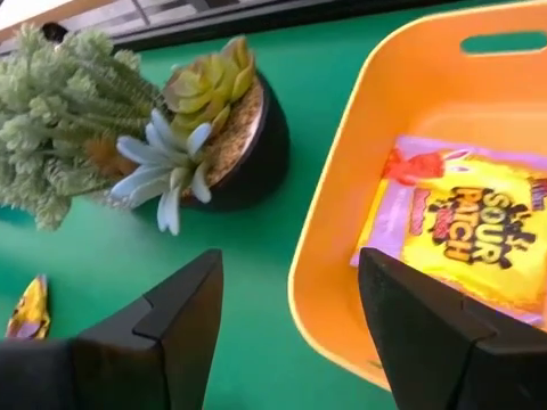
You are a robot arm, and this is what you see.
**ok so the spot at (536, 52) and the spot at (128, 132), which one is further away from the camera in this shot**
spot at (128, 132)

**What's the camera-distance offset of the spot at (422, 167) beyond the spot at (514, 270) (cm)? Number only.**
3.6

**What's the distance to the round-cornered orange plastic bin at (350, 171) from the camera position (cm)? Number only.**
18.3

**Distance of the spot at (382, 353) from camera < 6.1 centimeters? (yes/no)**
No

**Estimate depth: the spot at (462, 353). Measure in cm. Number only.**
6.2

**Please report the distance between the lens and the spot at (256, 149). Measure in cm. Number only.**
20.4

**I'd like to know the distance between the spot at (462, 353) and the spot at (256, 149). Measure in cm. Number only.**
15.8

